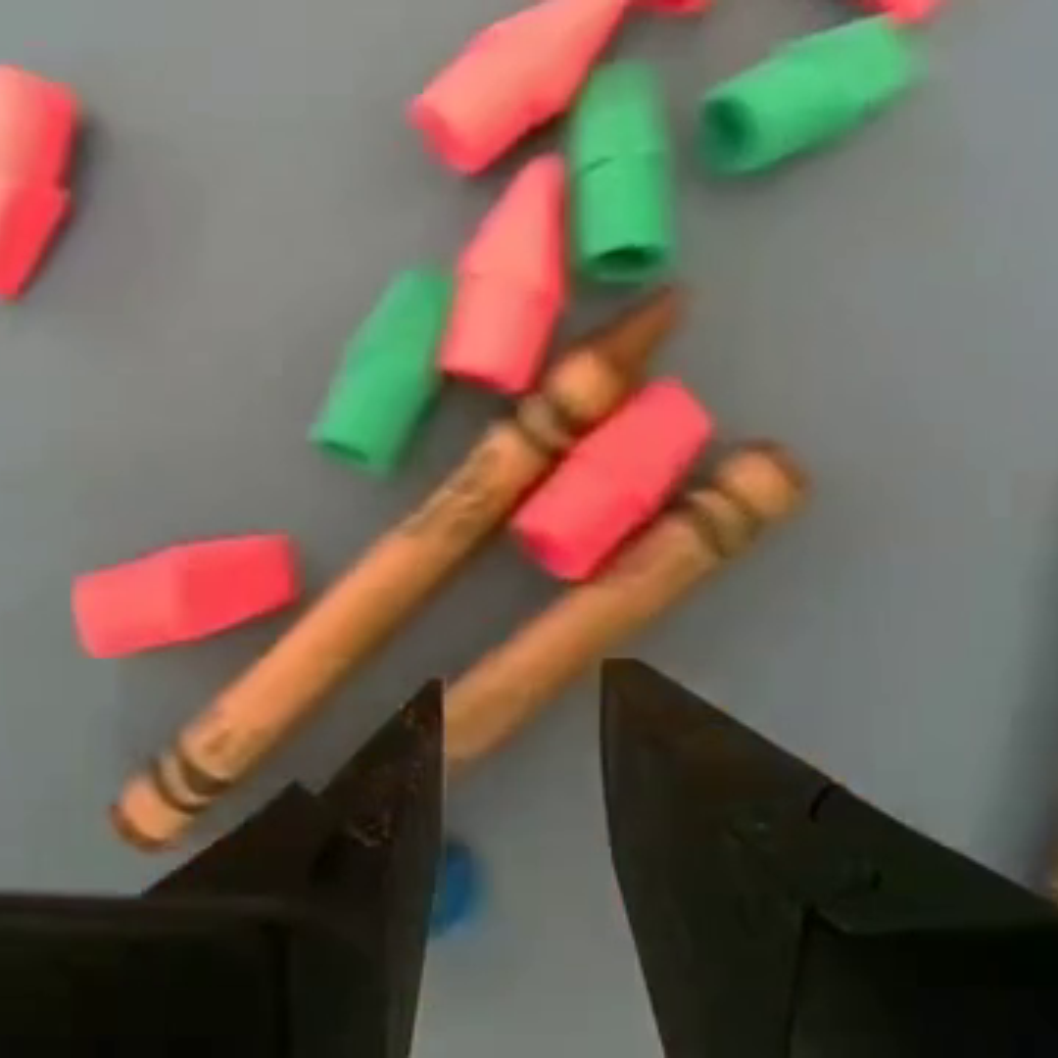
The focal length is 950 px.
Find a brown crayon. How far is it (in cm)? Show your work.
Location: (409, 559)
Opposite edges: (126, 838), (676, 299)
Apparent size = √((676 − 126)² + (838 − 299)²) = 770 px
True size ≈ 9.5 cm
Depth = focal length × true size / apparent size = 950 × 9.5 / 770 = 11.7 cm
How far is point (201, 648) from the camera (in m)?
0.125
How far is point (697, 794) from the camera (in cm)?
7.3
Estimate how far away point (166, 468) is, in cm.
12.2
